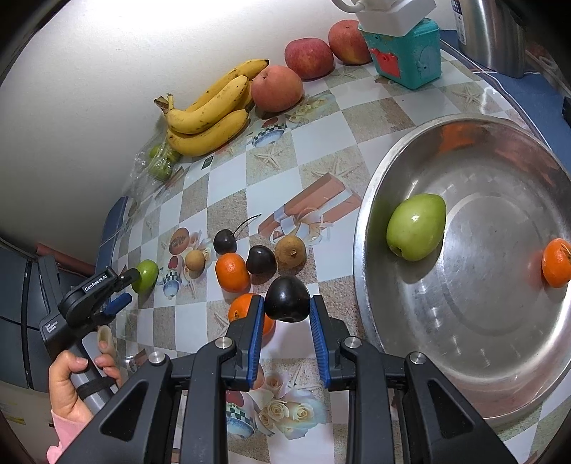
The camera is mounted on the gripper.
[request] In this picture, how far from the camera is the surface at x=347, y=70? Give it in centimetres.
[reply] 24.1cm
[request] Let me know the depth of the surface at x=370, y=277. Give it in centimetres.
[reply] 13.1cm
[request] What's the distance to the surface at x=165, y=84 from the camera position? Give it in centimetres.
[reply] 30.6cm
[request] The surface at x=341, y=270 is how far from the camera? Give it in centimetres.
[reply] 17.2cm
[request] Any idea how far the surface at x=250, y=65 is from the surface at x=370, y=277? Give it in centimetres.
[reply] 33.8cm
